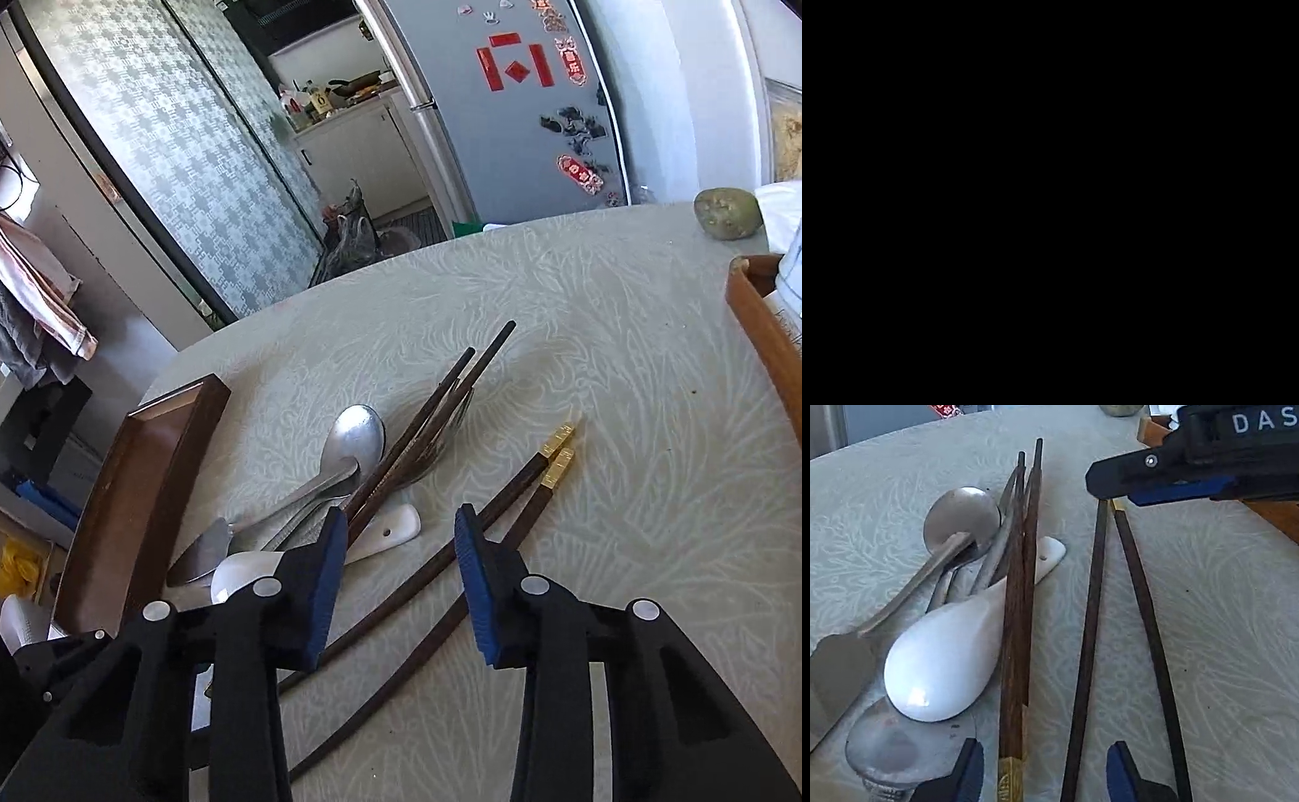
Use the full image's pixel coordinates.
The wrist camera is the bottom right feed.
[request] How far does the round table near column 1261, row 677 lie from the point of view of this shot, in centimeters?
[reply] approximately 17.3 cm
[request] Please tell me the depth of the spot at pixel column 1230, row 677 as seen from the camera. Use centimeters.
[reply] approximately 17.1 cm
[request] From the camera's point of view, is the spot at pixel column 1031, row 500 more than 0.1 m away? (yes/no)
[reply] yes
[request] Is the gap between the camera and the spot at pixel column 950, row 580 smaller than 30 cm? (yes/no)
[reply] yes
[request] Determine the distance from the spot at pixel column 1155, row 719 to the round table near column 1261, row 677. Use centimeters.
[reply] approximately 6.9 cm
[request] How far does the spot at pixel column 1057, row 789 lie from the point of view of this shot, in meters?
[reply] approximately 0.126 m
